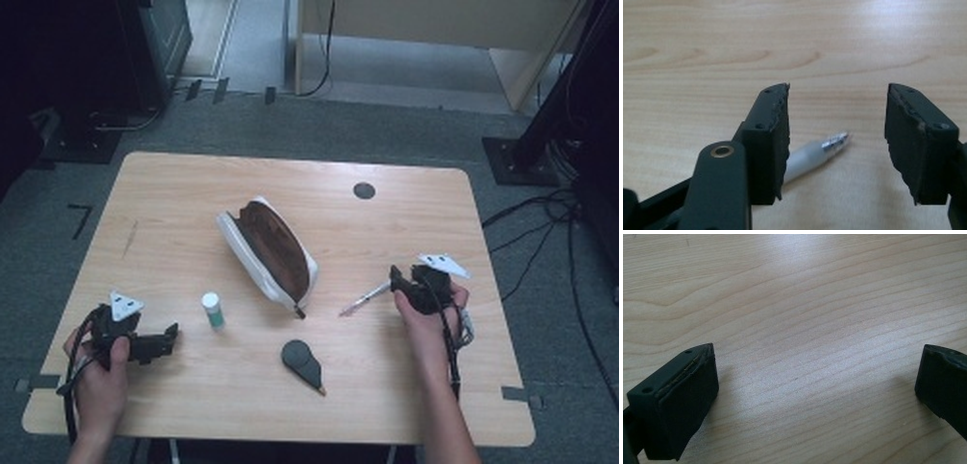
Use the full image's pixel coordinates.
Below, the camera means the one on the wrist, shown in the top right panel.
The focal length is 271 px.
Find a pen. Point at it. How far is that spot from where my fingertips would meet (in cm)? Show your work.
Where the fingertips would meet: pixel (837, 109), depth ≈ 11.2 cm
Pen: pixel (818, 155), depth ≈ 12.6 cm
Ahead = object depth - fingertip depth = 12.6 - 11.2 = 1.4 cm
Right of the fingertips ≈ -0.8 cm
Down from the fingertips ≈ 2.3 cm
Distance = √(ahead² + right² + down²) = √(1.4² + (-0.8)² + 2.3²) = 2.8 cm
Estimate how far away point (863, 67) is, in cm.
16.1
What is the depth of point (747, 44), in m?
0.184
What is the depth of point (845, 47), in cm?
17.2
